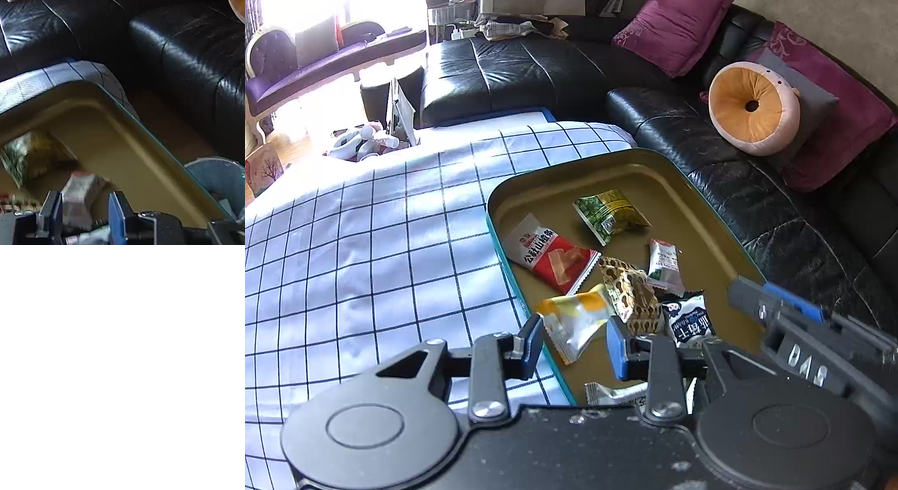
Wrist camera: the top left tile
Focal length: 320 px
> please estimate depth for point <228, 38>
The camera is 884 mm from point <228, 38>.
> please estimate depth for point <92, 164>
The camera is 284 mm from point <92, 164>.
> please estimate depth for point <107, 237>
The camera is 205 mm from point <107, 237>.
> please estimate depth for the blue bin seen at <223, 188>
The camera is 710 mm from the blue bin seen at <223, 188>.
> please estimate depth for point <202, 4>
The camera is 1125 mm from point <202, 4>.
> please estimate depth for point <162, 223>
The camera is 90 mm from point <162, 223>.
